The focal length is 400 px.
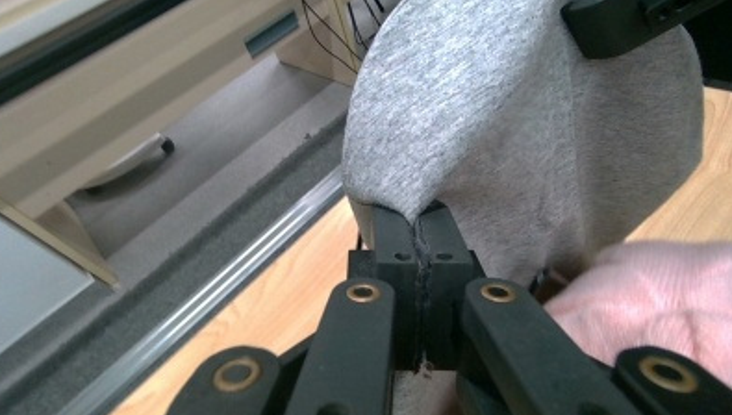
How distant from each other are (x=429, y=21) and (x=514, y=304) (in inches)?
2.84

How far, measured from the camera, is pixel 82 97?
1.03m

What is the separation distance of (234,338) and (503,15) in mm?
351

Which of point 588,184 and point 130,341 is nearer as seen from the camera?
point 588,184

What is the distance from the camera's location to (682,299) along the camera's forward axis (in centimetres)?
11.4

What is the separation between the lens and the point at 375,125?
103 mm

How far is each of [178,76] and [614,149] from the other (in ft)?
4.11

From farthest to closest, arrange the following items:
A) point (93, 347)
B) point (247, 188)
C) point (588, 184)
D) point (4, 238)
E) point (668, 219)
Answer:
point (247, 188)
point (93, 347)
point (4, 238)
point (668, 219)
point (588, 184)

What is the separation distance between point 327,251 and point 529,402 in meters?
0.36

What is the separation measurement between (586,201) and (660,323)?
2.55 inches

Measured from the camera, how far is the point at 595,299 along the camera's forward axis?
132 mm

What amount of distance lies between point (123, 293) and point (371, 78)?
1.40 m

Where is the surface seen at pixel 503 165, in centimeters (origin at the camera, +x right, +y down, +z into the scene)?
(4.1, -1.3, 12.1)

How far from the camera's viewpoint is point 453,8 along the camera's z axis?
0.10 meters

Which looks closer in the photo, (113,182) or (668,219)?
(668,219)

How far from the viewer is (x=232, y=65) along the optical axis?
1274 millimetres

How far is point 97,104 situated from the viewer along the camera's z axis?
105.6 cm

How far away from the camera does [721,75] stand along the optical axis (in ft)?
3.65

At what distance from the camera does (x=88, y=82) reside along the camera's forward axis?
1.02 metres

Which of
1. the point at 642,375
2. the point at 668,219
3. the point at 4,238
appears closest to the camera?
the point at 642,375

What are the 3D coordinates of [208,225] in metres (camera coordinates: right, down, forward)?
(-0.528, 0.059, 1.346)

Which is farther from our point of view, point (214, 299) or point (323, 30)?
point (323, 30)

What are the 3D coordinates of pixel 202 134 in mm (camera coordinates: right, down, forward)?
(-693, -311, 1703)
